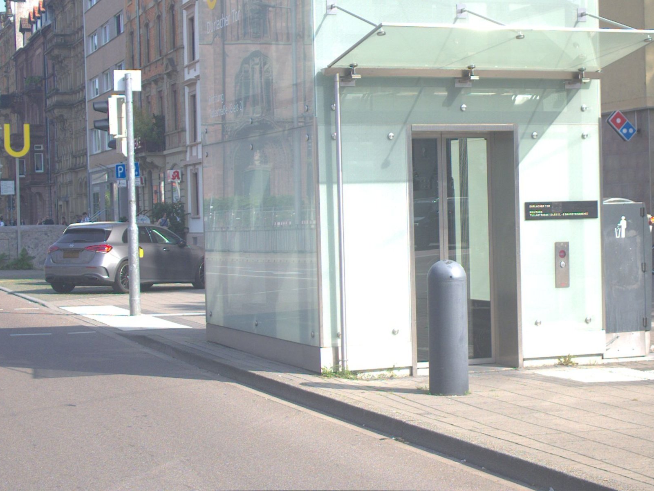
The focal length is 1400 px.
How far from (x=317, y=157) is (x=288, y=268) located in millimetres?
1267

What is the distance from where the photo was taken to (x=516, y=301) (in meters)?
12.7

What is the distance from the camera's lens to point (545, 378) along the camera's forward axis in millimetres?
12600

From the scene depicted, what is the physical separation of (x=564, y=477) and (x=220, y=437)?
2.97 metres

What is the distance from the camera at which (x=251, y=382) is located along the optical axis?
12.4 m

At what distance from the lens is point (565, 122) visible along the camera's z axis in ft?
41.4

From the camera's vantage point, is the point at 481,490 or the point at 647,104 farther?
the point at 647,104

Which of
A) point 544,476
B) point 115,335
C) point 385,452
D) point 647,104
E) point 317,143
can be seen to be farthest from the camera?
point 647,104

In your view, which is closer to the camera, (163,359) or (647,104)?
(163,359)

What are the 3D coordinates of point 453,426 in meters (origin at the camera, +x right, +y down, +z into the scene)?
(0.87, 1.24, 9.65)

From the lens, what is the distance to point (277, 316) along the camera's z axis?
43.2 ft

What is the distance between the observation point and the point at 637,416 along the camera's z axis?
1016 cm

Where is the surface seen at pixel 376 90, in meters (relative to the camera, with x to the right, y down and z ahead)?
(0.42, -1.30, 11.79)

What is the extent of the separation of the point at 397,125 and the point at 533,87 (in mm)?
1279

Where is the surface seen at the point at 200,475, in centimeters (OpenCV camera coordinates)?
(-77, 140, 858)

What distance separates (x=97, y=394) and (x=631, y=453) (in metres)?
5.57

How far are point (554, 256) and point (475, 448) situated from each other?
4031 mm

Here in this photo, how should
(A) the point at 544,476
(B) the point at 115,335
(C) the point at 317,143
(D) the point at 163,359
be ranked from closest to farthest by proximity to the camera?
1. (A) the point at 544,476
2. (C) the point at 317,143
3. (D) the point at 163,359
4. (B) the point at 115,335

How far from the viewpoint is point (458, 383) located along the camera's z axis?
10418 mm

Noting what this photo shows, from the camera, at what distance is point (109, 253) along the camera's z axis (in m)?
27.6

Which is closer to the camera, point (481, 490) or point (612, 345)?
point (481, 490)

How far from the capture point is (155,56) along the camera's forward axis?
240 ft

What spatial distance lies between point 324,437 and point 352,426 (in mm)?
387
